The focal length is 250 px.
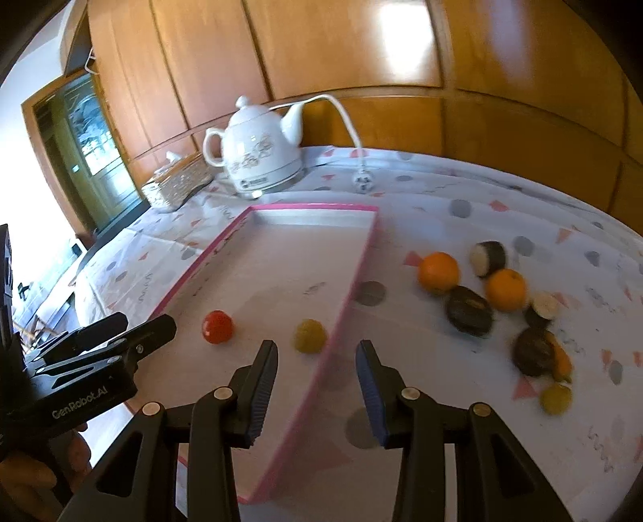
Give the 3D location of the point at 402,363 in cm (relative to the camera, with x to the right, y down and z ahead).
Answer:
(6.5, 6.3, 17.1)

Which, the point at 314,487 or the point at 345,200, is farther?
the point at 345,200

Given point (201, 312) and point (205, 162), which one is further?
point (205, 162)

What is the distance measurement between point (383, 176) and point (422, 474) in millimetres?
431

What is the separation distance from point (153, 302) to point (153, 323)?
0.645 ft

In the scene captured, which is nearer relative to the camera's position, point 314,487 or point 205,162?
point 314,487

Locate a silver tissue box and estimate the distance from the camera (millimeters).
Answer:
(176,185), 516 millimeters

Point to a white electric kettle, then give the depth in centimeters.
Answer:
(261,157), 38.4 centimeters

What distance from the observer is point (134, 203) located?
9.713 feet

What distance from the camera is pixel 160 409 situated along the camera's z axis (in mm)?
62

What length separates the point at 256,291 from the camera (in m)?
0.251

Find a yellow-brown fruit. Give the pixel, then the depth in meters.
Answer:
(309, 335), 0.183 meters

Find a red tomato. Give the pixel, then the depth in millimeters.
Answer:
(218,326), 201 millimeters

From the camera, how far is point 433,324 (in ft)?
0.619

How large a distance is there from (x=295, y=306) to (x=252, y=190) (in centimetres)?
30.3

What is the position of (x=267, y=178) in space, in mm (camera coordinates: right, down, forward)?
(-87, -184, 415)

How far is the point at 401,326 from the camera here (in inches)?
7.62

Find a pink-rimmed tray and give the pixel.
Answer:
(359, 257)

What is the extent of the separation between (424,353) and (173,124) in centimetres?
98.7

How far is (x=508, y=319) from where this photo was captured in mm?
173

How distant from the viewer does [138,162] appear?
95.7 cm

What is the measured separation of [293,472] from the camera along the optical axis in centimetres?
12.7
